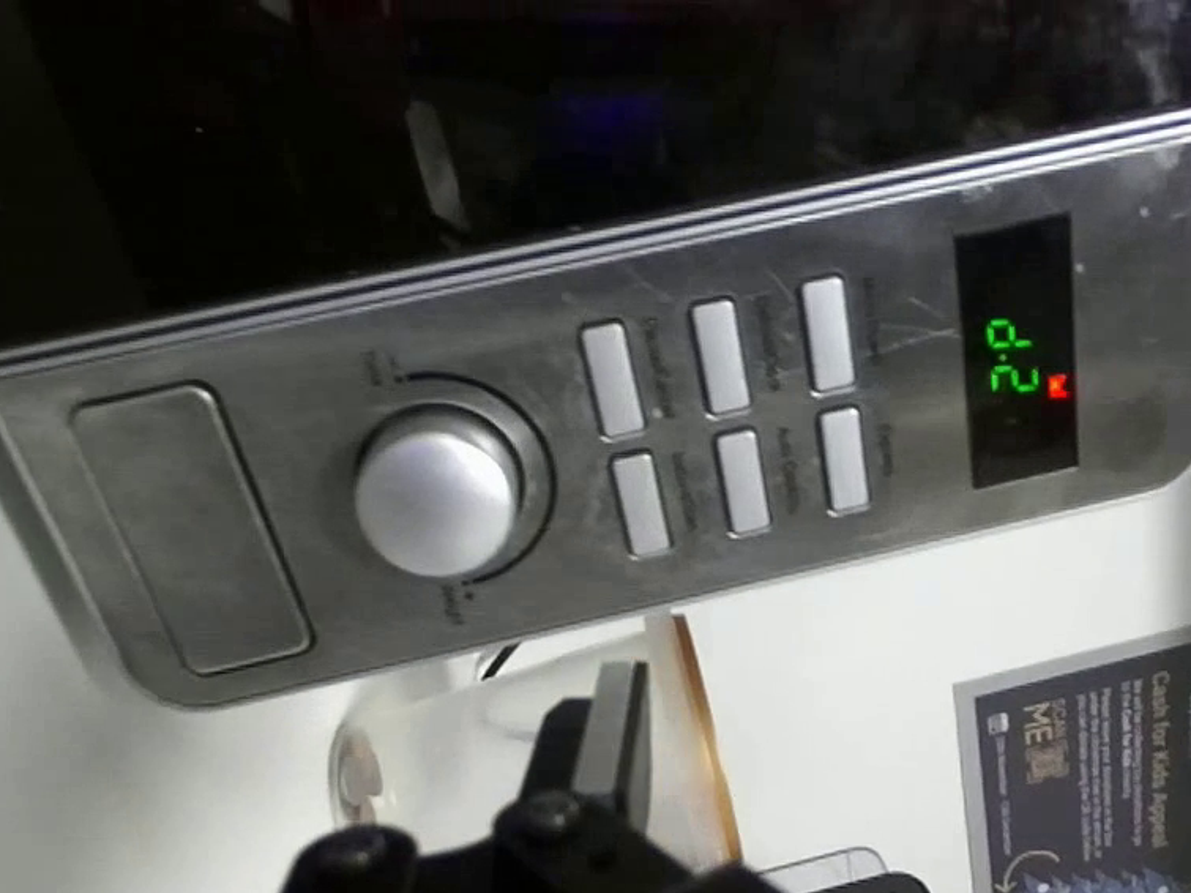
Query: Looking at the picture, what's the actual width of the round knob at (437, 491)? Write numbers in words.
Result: Three centimetres
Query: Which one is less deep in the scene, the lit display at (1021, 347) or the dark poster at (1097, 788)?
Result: The lit display
